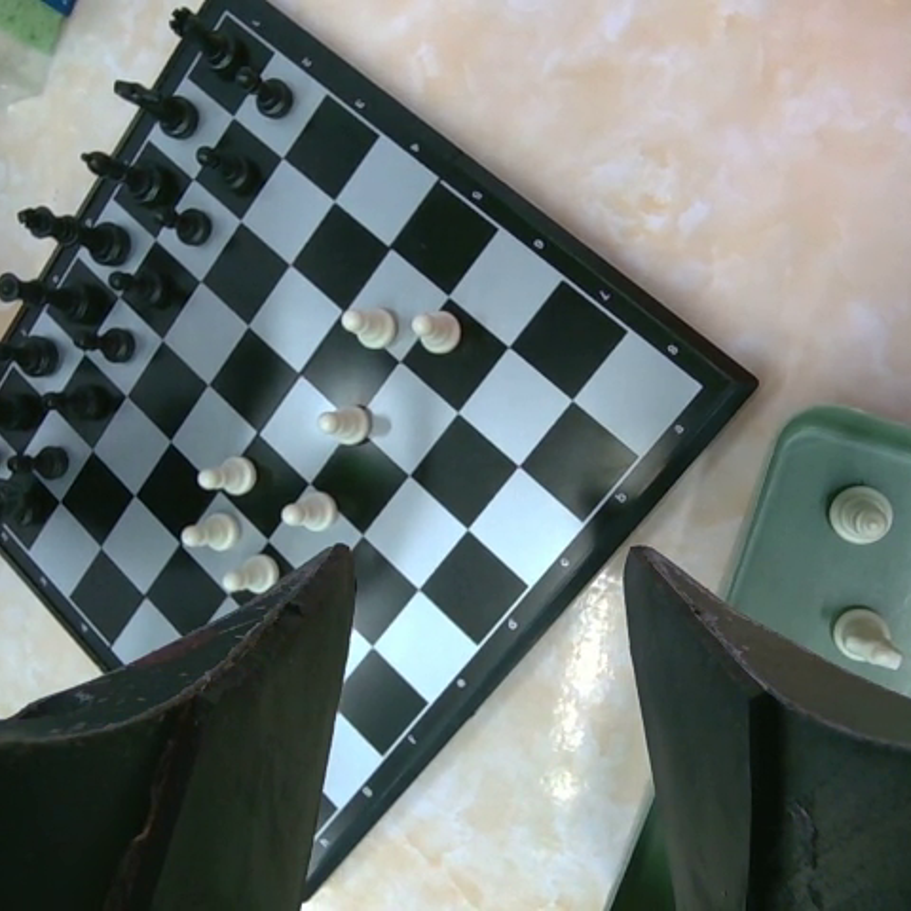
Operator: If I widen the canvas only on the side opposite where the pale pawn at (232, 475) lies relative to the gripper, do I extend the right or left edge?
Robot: Right.
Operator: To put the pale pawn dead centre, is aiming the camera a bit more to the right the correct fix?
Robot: No.
